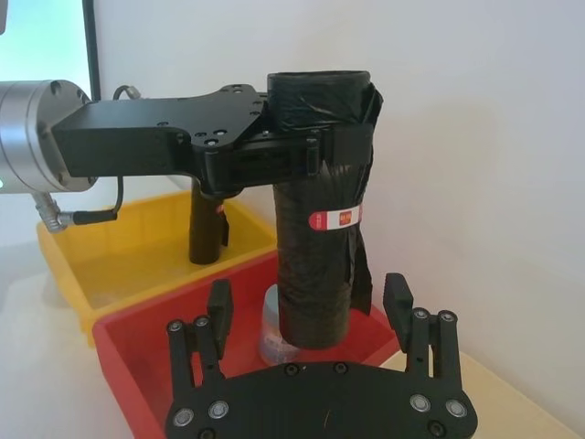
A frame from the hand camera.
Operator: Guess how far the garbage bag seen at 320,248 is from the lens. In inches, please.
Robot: About 7.4 inches
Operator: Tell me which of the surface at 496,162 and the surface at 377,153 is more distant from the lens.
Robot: The surface at 377,153
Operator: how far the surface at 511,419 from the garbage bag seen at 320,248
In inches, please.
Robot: About 10.6 inches
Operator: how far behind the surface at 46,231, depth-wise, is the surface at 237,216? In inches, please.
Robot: About 4.3 inches
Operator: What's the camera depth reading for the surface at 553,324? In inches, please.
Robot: About 11.5 inches
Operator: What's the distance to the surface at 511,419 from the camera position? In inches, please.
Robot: About 12.3 inches
